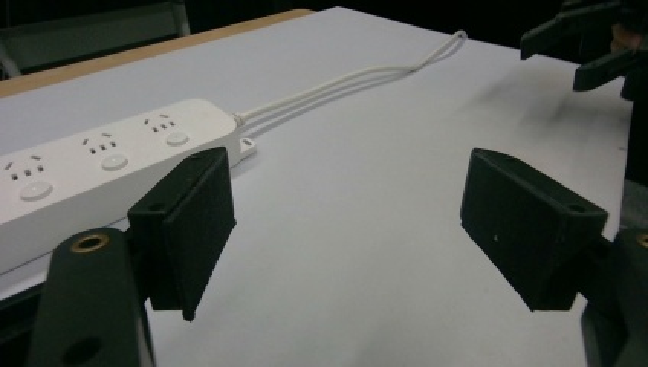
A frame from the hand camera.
Q: What's the depth to the spot at pixel (219, 263)? Round it. Answer in a sentence.
A: The camera sees the spot at pixel (219, 263) at a depth of 20 centimetres.
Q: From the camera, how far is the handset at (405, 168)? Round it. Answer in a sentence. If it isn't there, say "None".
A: None
Q: Point to a power strip. If it isn't there, say "None".
A: (98, 164)
Q: Find the distance between the spot at pixel (529, 78) and the camera. Round it. Answer in a sentence.
A: The depth of the spot at pixel (529, 78) is 44 centimetres.
